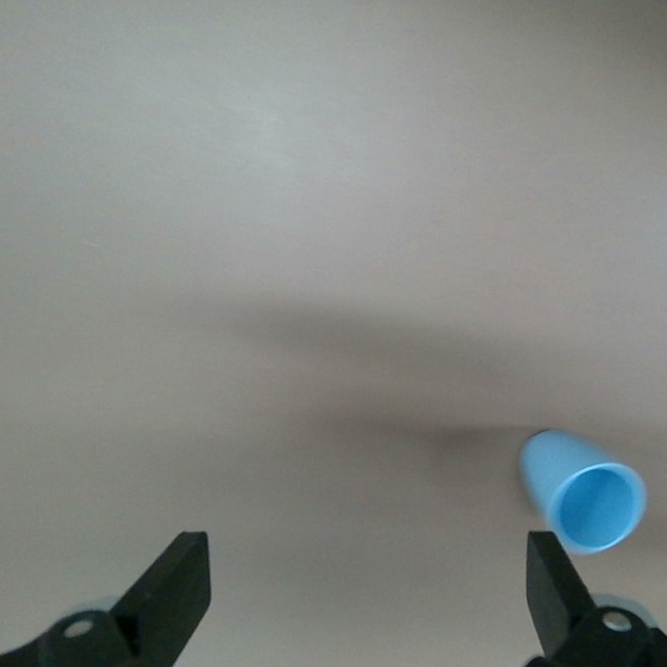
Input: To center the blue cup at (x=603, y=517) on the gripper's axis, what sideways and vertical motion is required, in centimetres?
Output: You'd move 18.6 centimetres to the right and 12.1 centimetres down.
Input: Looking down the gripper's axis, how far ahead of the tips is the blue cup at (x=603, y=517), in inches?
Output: 11.7 inches ahead.
